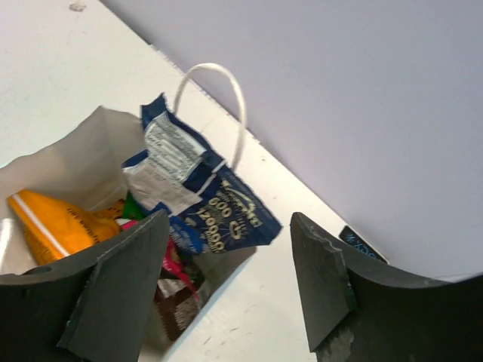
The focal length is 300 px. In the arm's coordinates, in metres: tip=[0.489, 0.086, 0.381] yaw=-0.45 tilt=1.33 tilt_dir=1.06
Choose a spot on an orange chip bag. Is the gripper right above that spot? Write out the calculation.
Orange chip bag: at (61, 229)
Spot straight below the gripper: (189, 273)
Offset right in the image ≈ -0.120 m
Offset up in the image ≈ 0.024 m
Image right, in the arm's axes = (cos(yaw), sin(yaw)) = (cos(-0.45), sin(-0.45)) = (0.900, -0.435)
Image up, in the arm's axes = (-sin(yaw), cos(yaw)) = (0.435, 0.900)
Move = offset right * image right + offset up * image up = -0.120 * (0.900, -0.435) + 0.024 * (0.435, 0.900) = (-0.098, 0.074) m
New position = tip + move = (0.489, 0.086) + (-0.098, 0.074) = (0.391, 0.160) m
Distance to move = sqrt((-0.098)^2 + 0.074^2) = 0.123 m
Lined up (within 0.02 m)? 0.123 >= 0.02, so no
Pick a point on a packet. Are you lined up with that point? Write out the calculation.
Packet: at (178, 176)
Spot straight below the gripper: (189, 273)
Offset right in the image ≈ -0.024 m
Offset up in the image ≈ 0.059 m
Image right, in the arm's axes = (cos(yaw), sin(yaw)) = (cos(-0.45), sin(-0.45)) = (0.900, -0.435)
Image up, in the arm's axes = (-sin(yaw), cos(yaw)) = (0.435, 0.900)
Move = offset right * image right + offset up * image up = -0.024 * (0.900, -0.435) + 0.059 * (0.435, 0.900) = (0.004, 0.064) m
New position = tip + move = (0.489, 0.086) + (0.004, 0.064) = (0.493, 0.150) m
Distance to move = sqrt(0.004^2 + 0.064^2) = 0.064 m
Lined up (within 0.02 m)? 0.064 >= 0.02, so no
